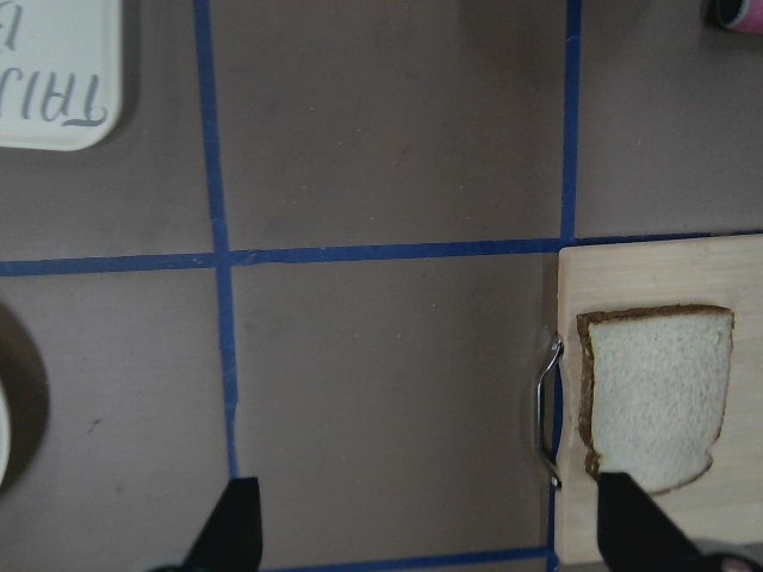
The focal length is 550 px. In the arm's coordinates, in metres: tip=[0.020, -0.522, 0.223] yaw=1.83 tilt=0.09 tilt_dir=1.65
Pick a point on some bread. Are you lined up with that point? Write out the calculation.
Bread: at (656, 362)
Where the gripper would land: (374, 328)
Offset right in the image ≈ 0.191 m
Offset up in the image ≈ -0.026 m
Image right, in the arm's axes = (cos(yaw), sin(yaw)) = (cos(1.83), sin(1.83)) = (-0.256, 0.967)
Image up, in the arm's axes = (-sin(yaw), cos(yaw)) = (-0.967, -0.256)
Move = offset right × image right + offset up × image up = 0.191 × (-0.256, 0.967) + (-0.026) × (-0.967, -0.256) = (-0.024, 0.191) m
New position = tip + move = (0.020, -0.522) + (-0.024, 0.191) = (-0.004, -0.331) m
Length of the move = √((-0.024)² + 0.191²) = 0.193 m
Lined up (within 0.02 m)? 0.193 ≥ 0.02, so no
